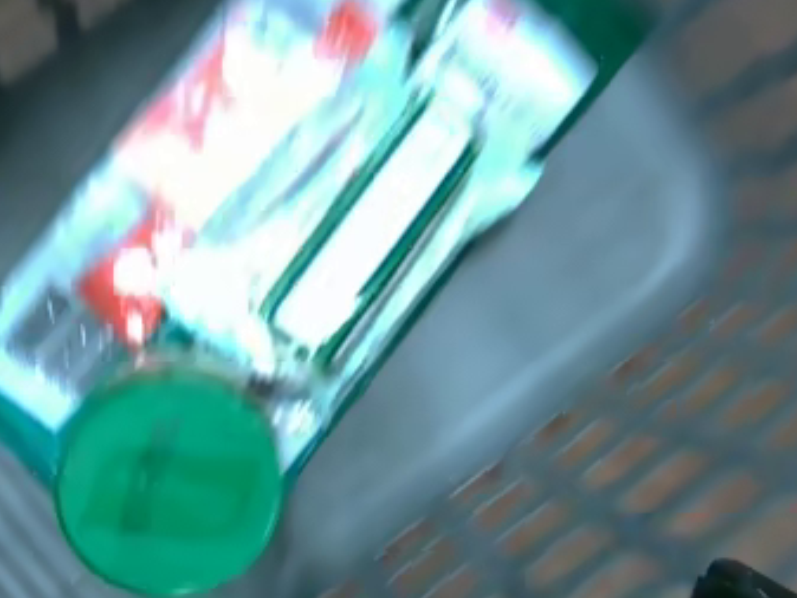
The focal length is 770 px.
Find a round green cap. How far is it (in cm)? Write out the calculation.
Pixel: (169, 485)
Endpoints: (107, 380), (230, 579)
Apparent span = sqrt((230 - 107)**2 + (579 - 380)**2) = 234 px
True span ~ 6.8 cm
Depth = focal length * true span / apparent span = 770 * 6.8 / 234 = 22.4 cm
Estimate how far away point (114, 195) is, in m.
0.289
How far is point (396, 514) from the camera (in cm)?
30.8
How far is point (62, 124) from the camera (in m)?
0.305
